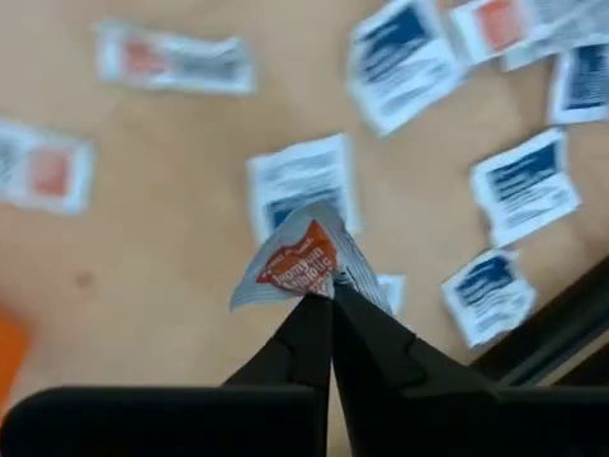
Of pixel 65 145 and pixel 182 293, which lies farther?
pixel 182 293

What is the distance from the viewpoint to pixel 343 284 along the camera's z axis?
103 mm

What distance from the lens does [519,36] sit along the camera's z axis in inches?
7.41

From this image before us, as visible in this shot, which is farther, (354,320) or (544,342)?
(544,342)

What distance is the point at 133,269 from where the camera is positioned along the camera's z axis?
0.20m

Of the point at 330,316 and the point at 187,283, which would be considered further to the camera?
the point at 187,283

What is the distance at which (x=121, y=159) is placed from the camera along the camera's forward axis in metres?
0.18

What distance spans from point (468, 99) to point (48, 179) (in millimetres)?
194

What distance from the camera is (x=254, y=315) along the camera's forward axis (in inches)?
8.45

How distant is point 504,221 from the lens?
218mm

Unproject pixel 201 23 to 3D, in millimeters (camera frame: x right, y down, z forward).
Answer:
(-42, -83, 165)

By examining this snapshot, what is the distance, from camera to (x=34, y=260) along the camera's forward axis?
186 millimetres

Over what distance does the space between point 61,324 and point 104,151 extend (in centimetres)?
9.1

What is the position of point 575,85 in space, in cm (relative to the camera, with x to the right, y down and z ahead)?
(12.9, -6.8, 20.0)

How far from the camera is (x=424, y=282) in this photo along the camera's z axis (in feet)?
0.73

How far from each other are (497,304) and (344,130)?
0.431 feet

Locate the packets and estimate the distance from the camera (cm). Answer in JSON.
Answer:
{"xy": [527, 188], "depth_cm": 21.3}

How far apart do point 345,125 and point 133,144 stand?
0.311 feet
